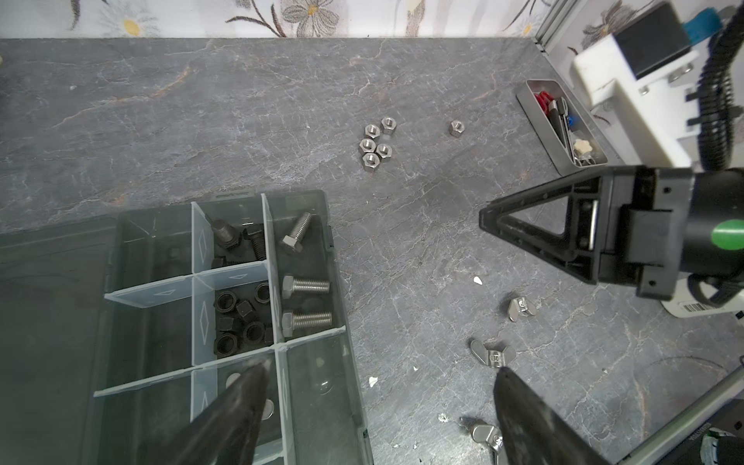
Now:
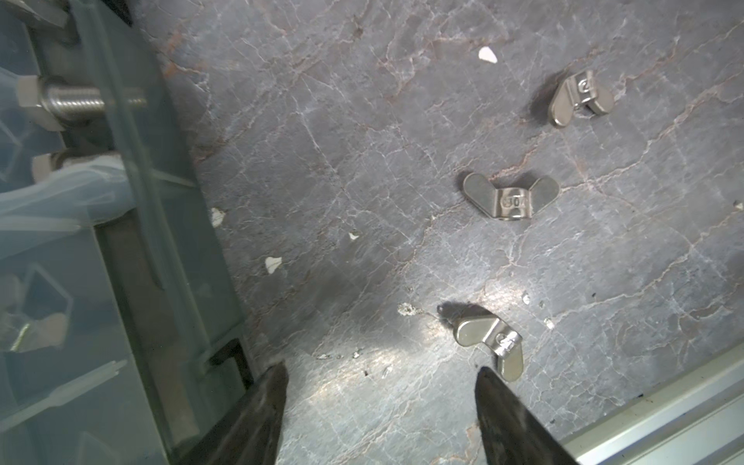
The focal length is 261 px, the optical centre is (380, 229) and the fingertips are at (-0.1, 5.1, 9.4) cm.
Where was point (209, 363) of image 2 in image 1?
[362, 435]
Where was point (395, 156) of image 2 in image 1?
[436, 326]
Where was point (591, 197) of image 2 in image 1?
[532, 358]
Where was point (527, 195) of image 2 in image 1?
[502, 355]
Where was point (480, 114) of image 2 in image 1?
[476, 309]
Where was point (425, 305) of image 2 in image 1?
[453, 416]
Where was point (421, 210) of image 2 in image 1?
[449, 357]
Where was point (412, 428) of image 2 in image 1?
out of view
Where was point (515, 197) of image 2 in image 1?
[496, 356]
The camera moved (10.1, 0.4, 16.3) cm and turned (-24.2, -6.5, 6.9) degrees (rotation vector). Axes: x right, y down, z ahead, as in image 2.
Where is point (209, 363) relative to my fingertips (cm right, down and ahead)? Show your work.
In image 1: (362, 435)
Lens distortion: small
Without the rotation = (362, 435) rotated by (24.2, 6.5, -6.9) degrees = (407, 294)
Disparity in x = 407 - 209 = 198 px
Pixels from centre = 407 - 380 = 27 px
Depth = (focal length * move right - pixels from centre * move ahead) / disparity = (261 * 10.1 - 27 * 16.3) / 198 = (2636.1 - 440.1) / 198 = 2196 / 198 = 11.1 cm
Right of the camera ~ -7.3 cm
Down from the camera ~ 5.4 cm
From the fingertips = (right, down, depth) - fingertips = (-7.3, 5.4, 11.1) - (-0.1, 5.1, 9.4) = (-7.2, 0.3, 1.7) cm
Is that point where the fingertips would close? no
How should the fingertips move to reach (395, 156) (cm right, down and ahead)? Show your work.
In image 1: (436, 326)
Lens distortion: small
Without the rotation = (436, 326) rotated by (24.2, 6.5, -6.9) degrees = (469, 204)
Disparity in x = 469 - 395 = 74 px
Pixels from centre = 469 - 380 = 89 px
Depth = (focal length * move right - pixels from centre * move ahead) / disparity = (261 * 10.1 - 89 * 16.3) / 74 = (2636.1 - 1450.7) / 74 = 1185.4 / 74 = 16.0 cm
Right of the camera ~ 0.9 cm
Down from the camera ~ -4.2 cm
From the fingertips = (right, down, depth) - fingertips = (0.9, -4.2, 16.0) - (-0.1, 5.1, 9.4) = (1.0, -9.3, 6.6) cm
Is that point where the fingertips would close? no
